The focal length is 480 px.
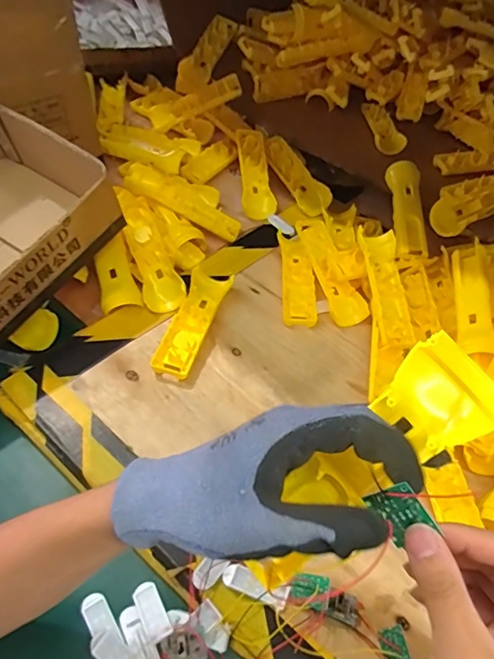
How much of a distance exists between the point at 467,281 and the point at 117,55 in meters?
0.743

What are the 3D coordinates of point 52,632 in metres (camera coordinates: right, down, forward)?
(-0.160, 0.250, 0.387)

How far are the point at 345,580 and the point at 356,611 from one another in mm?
31

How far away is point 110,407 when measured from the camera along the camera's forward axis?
0.514 m

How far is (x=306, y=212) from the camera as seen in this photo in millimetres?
764

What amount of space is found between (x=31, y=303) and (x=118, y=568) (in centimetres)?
29.3

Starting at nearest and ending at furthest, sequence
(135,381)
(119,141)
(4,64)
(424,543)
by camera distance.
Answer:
(424,543) → (135,381) → (4,64) → (119,141)

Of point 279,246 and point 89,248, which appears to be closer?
point 89,248

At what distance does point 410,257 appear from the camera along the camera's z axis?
0.662 meters

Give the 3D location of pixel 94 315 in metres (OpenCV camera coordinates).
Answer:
(-0.184, -0.014, 0.610)

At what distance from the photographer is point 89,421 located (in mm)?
500

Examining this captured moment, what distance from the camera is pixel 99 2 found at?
101.8 centimetres

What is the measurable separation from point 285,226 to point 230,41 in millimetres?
397

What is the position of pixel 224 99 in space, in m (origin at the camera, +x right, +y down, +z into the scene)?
(-0.034, -0.378, 0.850)

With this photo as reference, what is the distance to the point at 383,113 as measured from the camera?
2.870 feet

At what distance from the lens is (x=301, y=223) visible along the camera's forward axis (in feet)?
2.271

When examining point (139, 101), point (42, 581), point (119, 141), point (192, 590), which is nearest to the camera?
point (42, 581)

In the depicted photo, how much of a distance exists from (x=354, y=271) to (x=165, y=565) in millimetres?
410

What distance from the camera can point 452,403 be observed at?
8.94 inches

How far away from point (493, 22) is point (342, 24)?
11.30 inches

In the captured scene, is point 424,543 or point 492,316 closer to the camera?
point 424,543

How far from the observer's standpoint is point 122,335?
57.9cm

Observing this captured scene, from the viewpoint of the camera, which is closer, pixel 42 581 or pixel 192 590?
pixel 42 581
